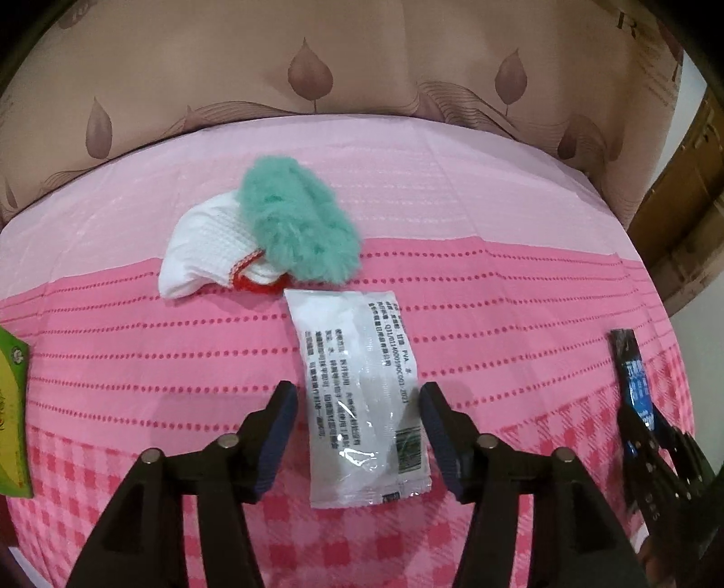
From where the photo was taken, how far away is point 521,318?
164 mm

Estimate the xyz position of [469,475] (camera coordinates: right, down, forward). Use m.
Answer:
(0.032, 0.048, 0.066)

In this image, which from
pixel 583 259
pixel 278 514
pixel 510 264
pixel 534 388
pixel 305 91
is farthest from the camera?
pixel 305 91

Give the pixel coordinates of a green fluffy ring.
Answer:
[299, 222]

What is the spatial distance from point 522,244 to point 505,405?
0.14 metres

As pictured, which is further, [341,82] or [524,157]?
[524,157]

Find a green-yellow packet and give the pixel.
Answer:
(14, 416)

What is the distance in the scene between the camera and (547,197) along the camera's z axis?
0.817 ft

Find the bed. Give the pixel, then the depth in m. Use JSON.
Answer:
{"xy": [498, 290], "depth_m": 0.171}

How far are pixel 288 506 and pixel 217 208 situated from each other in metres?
0.17

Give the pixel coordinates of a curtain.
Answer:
(362, 68)

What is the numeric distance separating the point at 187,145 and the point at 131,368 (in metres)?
0.26

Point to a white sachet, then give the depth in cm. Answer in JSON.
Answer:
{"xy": [362, 407], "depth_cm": 10.8}

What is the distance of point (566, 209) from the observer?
0.25 metres

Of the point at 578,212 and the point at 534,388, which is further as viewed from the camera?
the point at 578,212

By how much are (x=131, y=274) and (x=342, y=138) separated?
8.95 inches

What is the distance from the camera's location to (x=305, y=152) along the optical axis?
0.23 meters

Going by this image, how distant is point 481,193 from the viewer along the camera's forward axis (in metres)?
0.23

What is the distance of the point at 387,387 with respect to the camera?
11.3 cm

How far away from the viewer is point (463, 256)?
18.3 centimetres

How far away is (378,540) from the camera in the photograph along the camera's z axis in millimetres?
95

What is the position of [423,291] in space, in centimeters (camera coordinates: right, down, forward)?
(4.0, -1.2, 16.5)

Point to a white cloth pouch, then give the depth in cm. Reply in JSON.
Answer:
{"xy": [204, 253], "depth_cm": 12.8}
